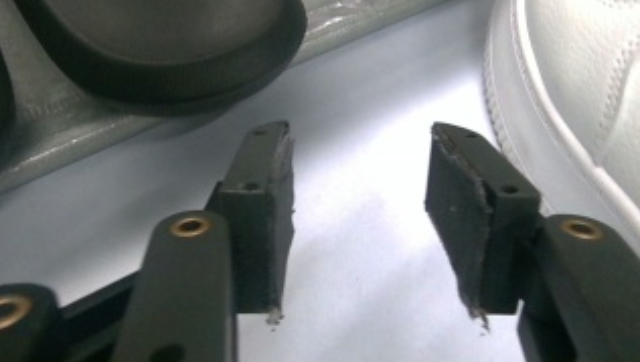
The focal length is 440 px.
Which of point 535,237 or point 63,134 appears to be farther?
point 63,134

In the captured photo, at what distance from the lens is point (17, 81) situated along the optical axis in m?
0.162

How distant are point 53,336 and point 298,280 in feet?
0.263

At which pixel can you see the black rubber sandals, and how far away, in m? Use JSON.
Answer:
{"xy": [156, 17], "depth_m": 0.140}

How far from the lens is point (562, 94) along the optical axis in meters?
0.137

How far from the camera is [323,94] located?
0.175 metres

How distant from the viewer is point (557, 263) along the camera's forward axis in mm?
67

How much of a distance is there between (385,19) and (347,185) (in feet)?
0.292

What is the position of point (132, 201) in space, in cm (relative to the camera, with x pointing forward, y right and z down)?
(14.4, -6.1, 0.6)

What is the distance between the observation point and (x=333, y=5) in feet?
0.649

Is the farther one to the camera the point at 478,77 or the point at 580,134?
the point at 478,77

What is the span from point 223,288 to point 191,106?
0.084 metres

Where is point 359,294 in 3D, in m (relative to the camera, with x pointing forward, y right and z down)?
(0.133, 0.012, 0.034)

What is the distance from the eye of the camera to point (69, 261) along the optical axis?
13.2cm

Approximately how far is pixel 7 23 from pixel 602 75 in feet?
0.713

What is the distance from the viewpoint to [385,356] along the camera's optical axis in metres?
0.124

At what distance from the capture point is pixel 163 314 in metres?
0.059

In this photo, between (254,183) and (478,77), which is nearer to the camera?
(254,183)
